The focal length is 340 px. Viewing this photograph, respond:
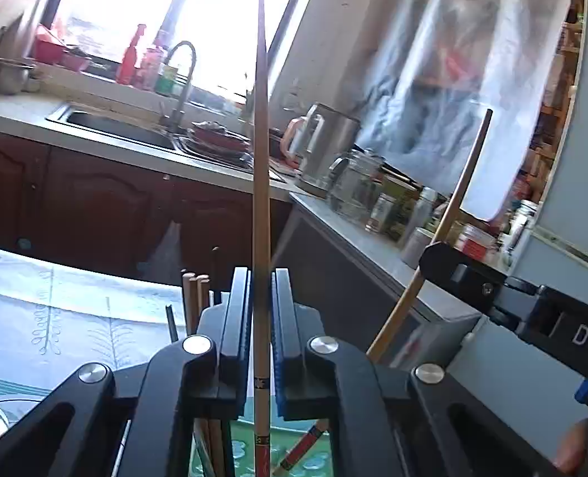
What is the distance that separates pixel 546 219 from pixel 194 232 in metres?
0.902

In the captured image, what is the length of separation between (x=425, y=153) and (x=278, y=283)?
1.115m

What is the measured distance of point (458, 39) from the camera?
3.257 ft

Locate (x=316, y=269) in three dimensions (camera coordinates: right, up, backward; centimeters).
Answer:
(6.3, -8.6, -94.0)

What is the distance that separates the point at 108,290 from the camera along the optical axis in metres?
0.475

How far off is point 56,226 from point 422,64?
1357mm

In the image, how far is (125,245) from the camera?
2.954 feet

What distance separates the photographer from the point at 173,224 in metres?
0.948

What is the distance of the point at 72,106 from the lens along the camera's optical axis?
3.276 ft

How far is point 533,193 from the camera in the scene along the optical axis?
26.44 inches

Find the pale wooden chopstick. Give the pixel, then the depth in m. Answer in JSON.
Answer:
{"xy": [261, 191], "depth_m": 0.120}

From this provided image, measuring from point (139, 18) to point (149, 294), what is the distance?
129.2 centimetres

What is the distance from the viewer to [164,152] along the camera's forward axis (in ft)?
3.086

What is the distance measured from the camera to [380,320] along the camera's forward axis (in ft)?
2.403

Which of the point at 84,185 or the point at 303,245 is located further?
the point at 303,245

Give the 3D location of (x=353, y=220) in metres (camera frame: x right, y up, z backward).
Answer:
(0.187, 0.055, -1.061)

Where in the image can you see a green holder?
[305,464]

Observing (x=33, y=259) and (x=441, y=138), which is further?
(x=441, y=138)

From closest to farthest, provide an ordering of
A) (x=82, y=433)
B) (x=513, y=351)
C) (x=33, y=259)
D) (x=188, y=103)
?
1. (x=82, y=433)
2. (x=33, y=259)
3. (x=513, y=351)
4. (x=188, y=103)
